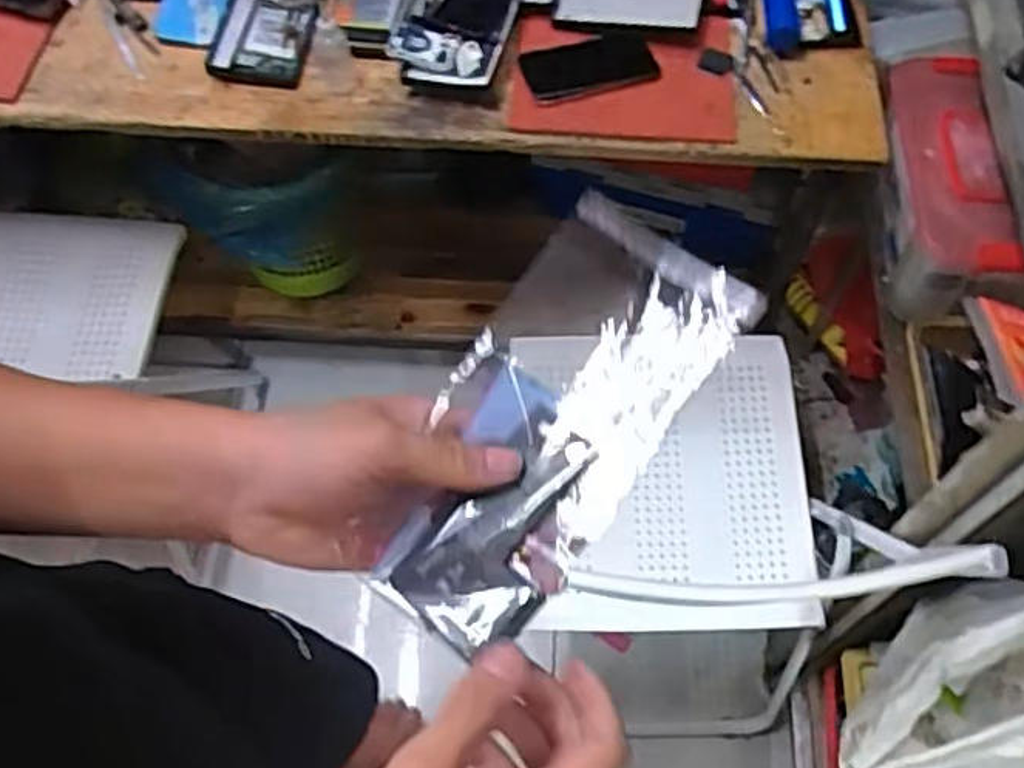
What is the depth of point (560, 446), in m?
0.413
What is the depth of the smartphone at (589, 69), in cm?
112.5
